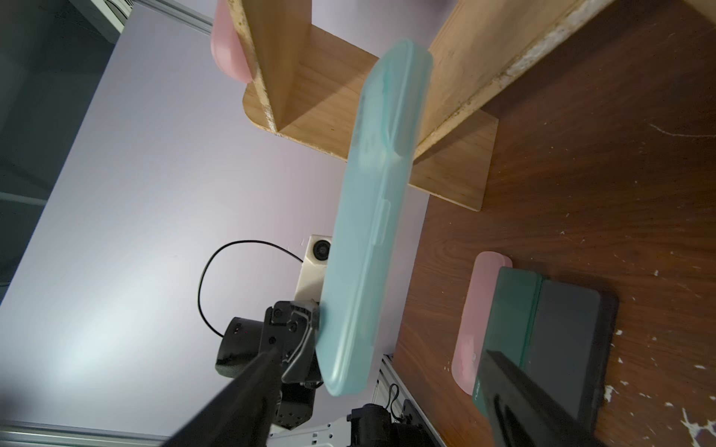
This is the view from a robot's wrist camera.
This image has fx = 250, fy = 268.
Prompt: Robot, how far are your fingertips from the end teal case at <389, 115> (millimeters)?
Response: 122mm

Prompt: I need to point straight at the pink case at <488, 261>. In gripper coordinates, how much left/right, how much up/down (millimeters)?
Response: right by 199mm, down by 159mm

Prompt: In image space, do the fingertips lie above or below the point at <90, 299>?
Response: below

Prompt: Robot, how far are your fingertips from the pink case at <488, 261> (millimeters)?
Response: 397mm

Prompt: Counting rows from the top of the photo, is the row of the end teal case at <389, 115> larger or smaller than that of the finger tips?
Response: smaller

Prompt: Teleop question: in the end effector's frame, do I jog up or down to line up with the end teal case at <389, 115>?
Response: up

